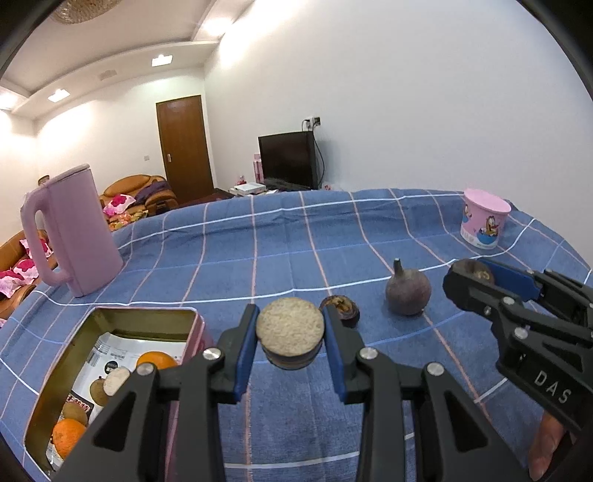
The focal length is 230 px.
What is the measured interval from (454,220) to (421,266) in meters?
0.198

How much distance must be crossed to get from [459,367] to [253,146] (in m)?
2.770

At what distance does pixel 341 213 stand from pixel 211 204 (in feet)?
0.787

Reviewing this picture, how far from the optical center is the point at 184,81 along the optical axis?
3004 mm

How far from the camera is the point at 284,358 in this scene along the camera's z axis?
98 millimetres

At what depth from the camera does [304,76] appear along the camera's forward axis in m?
1.374

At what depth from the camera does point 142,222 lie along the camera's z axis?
1.312 ft

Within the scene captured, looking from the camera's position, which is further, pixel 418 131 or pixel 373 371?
pixel 418 131

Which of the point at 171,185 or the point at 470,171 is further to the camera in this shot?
the point at 171,185

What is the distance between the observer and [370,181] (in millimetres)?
1325

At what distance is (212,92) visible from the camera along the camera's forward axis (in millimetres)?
2998

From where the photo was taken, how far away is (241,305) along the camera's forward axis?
0.810 ft

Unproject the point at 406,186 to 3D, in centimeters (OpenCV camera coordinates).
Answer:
(65.1, -37.6, 111.7)

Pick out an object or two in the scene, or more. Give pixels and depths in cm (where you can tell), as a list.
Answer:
- tin (193, 322)
- cut fruit (290, 327): 10.5 cm

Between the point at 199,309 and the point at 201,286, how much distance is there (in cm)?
4.7

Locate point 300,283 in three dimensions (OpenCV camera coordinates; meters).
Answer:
(0.012, 0.036, 0.273)

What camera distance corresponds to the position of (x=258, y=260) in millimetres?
329
